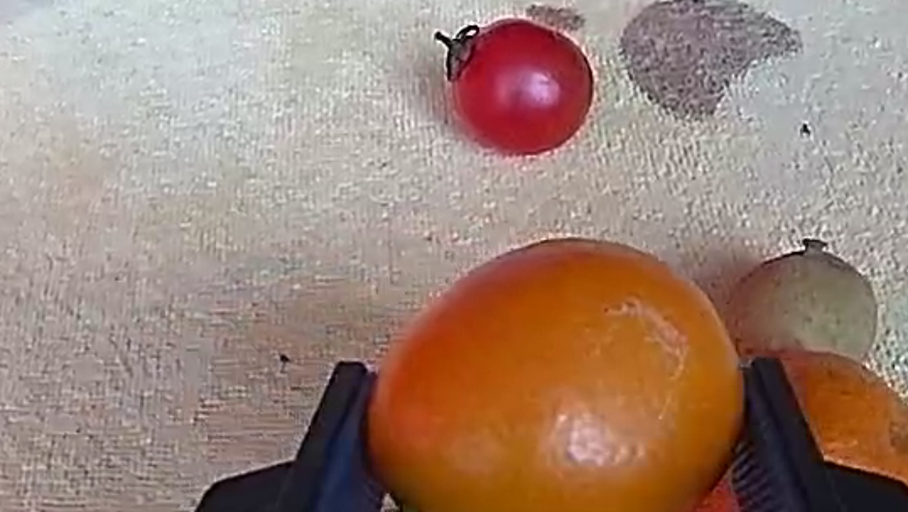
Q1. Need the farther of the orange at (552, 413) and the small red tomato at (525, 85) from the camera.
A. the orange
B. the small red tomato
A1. B

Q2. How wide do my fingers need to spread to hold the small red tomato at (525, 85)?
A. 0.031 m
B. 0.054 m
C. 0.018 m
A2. A

